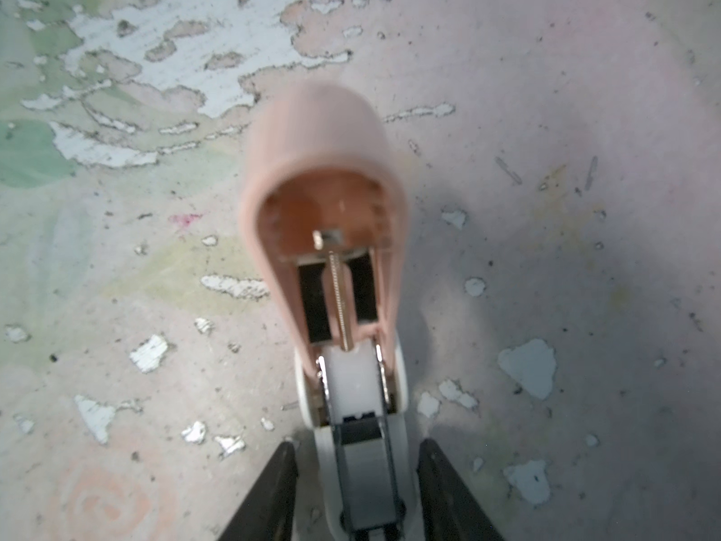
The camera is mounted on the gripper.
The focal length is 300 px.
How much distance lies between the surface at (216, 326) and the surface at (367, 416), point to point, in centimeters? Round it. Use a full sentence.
The vector from the surface at (216, 326) to the surface at (367, 416) has a length of 6 cm.

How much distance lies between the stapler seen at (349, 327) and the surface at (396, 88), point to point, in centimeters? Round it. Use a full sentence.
The vector from the stapler seen at (349, 327) to the surface at (396, 88) has a length of 8 cm.

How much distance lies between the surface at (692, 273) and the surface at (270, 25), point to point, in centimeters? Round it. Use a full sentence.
The vector from the surface at (692, 273) to the surface at (270, 25) has a length of 17 cm.

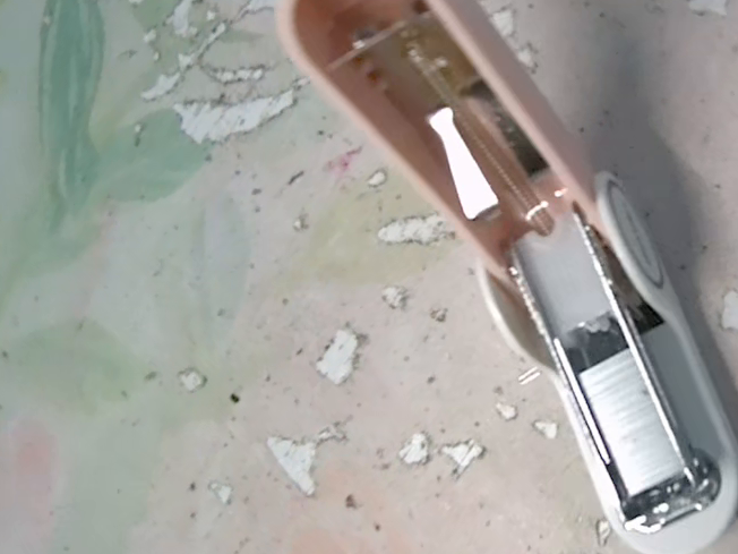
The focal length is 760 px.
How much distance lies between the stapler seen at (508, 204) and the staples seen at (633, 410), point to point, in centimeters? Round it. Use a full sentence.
The vector from the stapler seen at (508, 204) to the staples seen at (633, 410) has a length of 4 cm.

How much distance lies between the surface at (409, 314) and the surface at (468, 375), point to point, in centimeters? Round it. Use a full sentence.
The vector from the surface at (409, 314) to the surface at (468, 375) has a length of 2 cm.

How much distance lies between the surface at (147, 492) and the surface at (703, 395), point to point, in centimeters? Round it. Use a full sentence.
The vector from the surface at (147, 492) to the surface at (703, 395) has a length of 14 cm.

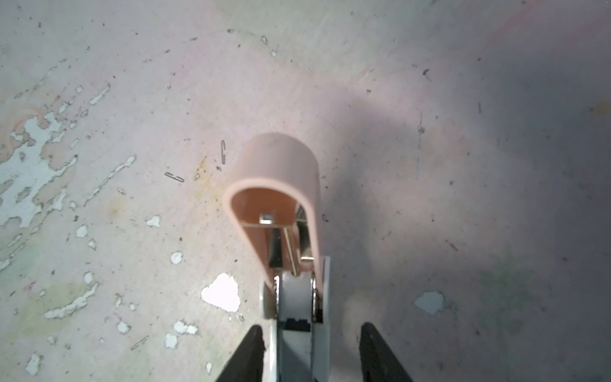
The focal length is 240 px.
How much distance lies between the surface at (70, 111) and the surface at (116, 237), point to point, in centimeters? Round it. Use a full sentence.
The vector from the surface at (70, 111) to the surface at (116, 237) has a length of 8 cm.

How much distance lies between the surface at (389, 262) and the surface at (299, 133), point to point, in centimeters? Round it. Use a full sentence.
The vector from the surface at (389, 262) to the surface at (299, 133) has a length of 7 cm.

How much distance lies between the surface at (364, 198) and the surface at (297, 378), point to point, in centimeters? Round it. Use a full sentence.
The vector from the surface at (364, 198) to the surface at (297, 378) has a length of 8 cm.

